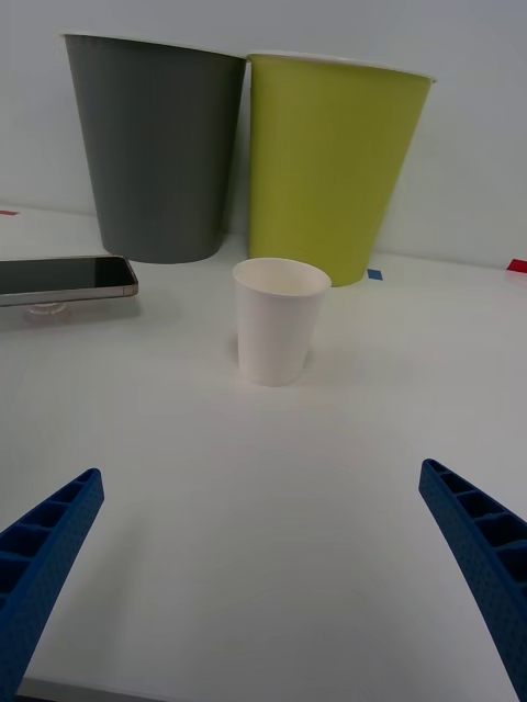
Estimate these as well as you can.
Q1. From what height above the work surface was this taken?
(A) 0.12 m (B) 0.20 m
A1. B

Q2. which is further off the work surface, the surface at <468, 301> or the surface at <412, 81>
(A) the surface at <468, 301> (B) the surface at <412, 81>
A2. B

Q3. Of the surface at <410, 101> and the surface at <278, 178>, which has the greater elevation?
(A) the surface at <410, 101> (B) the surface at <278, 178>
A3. A

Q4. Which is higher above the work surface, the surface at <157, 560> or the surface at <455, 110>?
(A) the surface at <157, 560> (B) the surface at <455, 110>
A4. B

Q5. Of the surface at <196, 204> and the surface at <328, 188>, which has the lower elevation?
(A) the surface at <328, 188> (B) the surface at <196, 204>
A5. B

